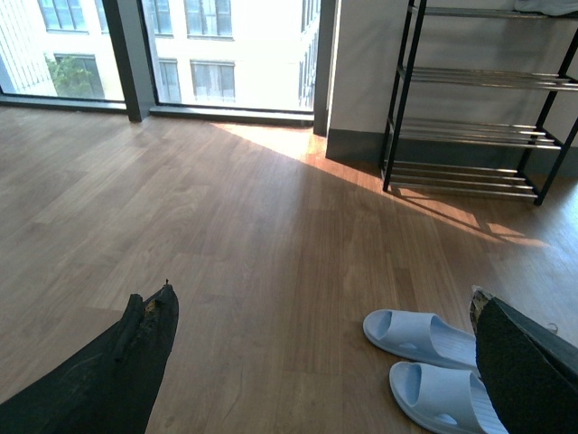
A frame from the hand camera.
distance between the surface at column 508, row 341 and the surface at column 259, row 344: 64.3 cm.
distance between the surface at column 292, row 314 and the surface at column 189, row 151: 91.9 cm.
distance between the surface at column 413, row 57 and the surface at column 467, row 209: 46.7 cm.
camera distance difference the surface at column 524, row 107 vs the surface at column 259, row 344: 47.9 cm.
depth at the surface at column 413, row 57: 96.4 cm.
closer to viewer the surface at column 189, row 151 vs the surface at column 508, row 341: The surface at column 508, row 341.
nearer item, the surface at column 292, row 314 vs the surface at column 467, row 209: The surface at column 292, row 314.
